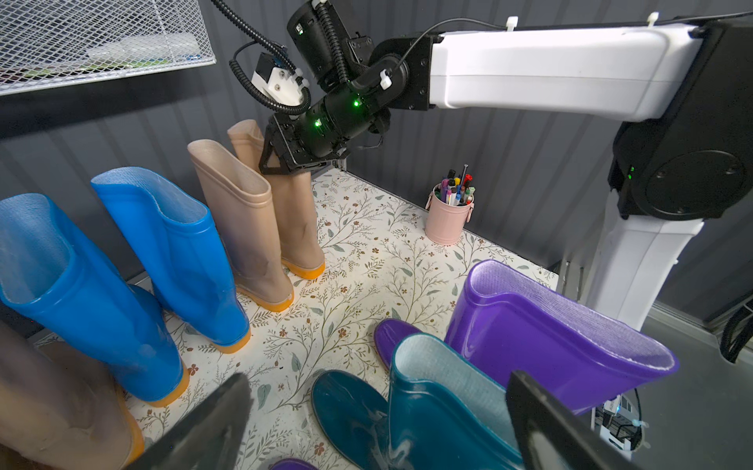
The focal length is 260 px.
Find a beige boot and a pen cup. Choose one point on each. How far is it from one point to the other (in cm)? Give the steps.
Beige boot: pixel (236, 190), depth ≈ 31.9 cm
Pen cup: pixel (448, 217), depth ≈ 61.4 cm
Offset in the image plane ≈ 33.7 cm
Depth offset = 61.4 - 31.9 = 29.5 cm
Total distance = √(offset in the image plane² + depth offset²) = √(33.7² + 29.5²) = 44.8 cm
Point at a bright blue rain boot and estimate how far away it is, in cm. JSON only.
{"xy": [166, 224], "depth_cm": 27.4}
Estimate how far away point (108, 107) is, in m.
0.422
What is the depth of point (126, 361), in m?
0.298
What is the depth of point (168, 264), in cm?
34.9
